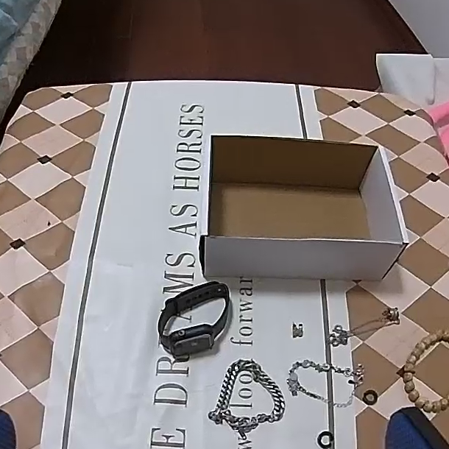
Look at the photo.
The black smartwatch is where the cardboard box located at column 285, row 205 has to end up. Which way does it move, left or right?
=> Left.
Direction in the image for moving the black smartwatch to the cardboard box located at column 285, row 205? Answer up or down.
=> Up.
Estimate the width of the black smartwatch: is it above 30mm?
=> Yes.
